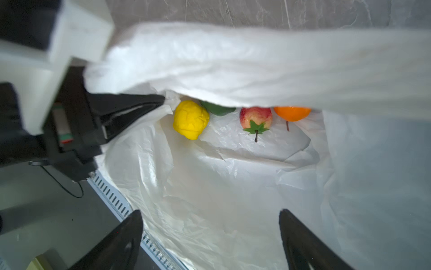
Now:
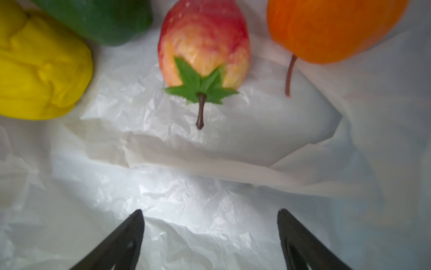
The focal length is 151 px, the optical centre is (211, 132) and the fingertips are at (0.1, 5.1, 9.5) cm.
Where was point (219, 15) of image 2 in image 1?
[262, 108]
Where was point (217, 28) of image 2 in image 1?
[262, 111]
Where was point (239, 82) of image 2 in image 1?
[269, 126]
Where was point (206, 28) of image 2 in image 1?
[259, 112]
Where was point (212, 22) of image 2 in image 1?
[260, 110]
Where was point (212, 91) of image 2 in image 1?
[260, 129]
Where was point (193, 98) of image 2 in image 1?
[253, 132]
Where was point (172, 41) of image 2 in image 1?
[248, 115]
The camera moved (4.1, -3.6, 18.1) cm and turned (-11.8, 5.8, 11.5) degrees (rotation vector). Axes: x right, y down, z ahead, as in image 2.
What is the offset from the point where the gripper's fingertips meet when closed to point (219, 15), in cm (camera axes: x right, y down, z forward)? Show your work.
Match in image 1: (262, 108)
Lens distortion: small, but non-square pixels can throw off triangulation
Depth by eye ~ 9.4 cm
Right of the camera ~ 0.5 cm
Down from the camera ~ -6.8 cm
From the fingertips = (right, down, depth) - fingertips = (0.5, -6.8, 9.4) - (0.1, 5.1, 9.5) = (0.4, -11.9, -0.1) cm
Between the fingers? no
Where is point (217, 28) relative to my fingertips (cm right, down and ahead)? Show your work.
Match in image 1: (262, 111)
Lens distortion: small, but non-square pixels can throw off triangulation
Depth by eye ~ 9.3 cm
Right of the camera ~ 0.4 cm
Down from the camera ~ -6.0 cm
From the fingertips = (right, down, depth) - fingertips = (0.4, -6.0, 9.3) - (0.1, 5.1, 9.5) = (0.3, -11.1, -0.2) cm
Between the fingers? no
